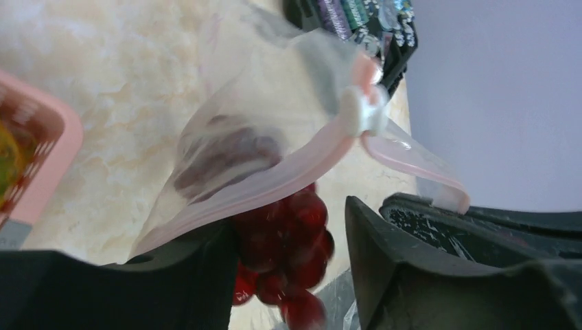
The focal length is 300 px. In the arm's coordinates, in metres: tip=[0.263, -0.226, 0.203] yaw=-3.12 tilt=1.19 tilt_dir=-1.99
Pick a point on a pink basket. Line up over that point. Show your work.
Pink basket: pixel (49, 119)
Spot straight below the gripper: (149, 202)
Gap right in the picture ≈ -0.087 m
Gap up in the picture ≈ 0.046 m
Picture right, in the arm's axes = (cos(yaw), sin(yaw)) = (cos(-3.12), sin(-3.12)) = (-1.000, -0.022)
Picture up, in the arm's axes = (-sin(yaw), cos(yaw)) = (0.022, -1.000)
Move = gap right × picture right + gap up × picture up = -0.087 × (-1.000, -0.022) + 0.046 × (0.022, -1.000) = (0.088, -0.044) m
Goal = tip + move = (0.263, -0.226) + (0.088, -0.044) = (0.351, -0.270) m
Length of the move = √(0.088² + (-0.044)²) = 0.098 m
Already lined up (within 0.02 m)? 0.098 ≥ 0.02, so no
